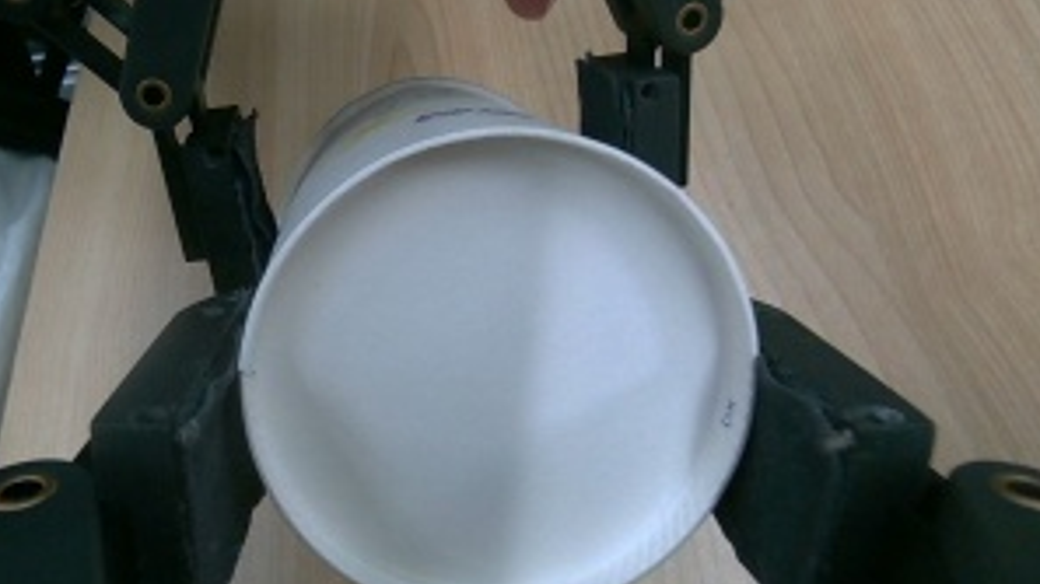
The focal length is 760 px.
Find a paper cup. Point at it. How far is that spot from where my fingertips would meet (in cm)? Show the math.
Where the fingertips would meet: pixel (471, 347), depth ≈ 11.2 cm
Paper cup: pixel (502, 344), depth ≈ 7.9 cm
Forward = object depth - fingertip depth = 7.9 - 11.2 = -3.3 cm
Right of the fingertips ≈ 0.1 cm
Down from the fingertips ≈ -0.2 cm
Distance = √(forward² + right² + down²) = √((-3.3)² + 0.1² + (-0.2)²) = 3.3 cm
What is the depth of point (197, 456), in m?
0.070
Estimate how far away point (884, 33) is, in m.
0.254
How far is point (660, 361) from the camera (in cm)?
8.0
